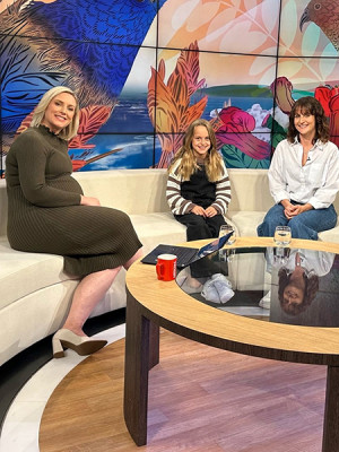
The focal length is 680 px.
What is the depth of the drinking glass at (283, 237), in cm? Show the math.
Endpoints: (282, 226), (282, 247)
True size ≈ 10.6 cm
Size in pixels = 247 − 226 = 21 px
Depth = focal length × true size / size in pixels = 680 × 10.6 / 21 = 343.2 cm
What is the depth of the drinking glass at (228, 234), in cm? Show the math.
Endpoints: (229, 224), (229, 242)
True size ≈ 8.7 cm
Size in pixels = 242 − 224 = 18 px
Depth = focal length × true size / size in pixels = 680 × 8.7 / 18 = 328.7 cm
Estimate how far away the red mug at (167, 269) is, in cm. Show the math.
Endpoints: (166, 254), (166, 281)
True size ≈ 11.7 cm
Size in pixels = 281 − 254 = 27 px
Depth = focal length × true size / size in pixels = 680 × 11.7 / 27 = 294.7 cm
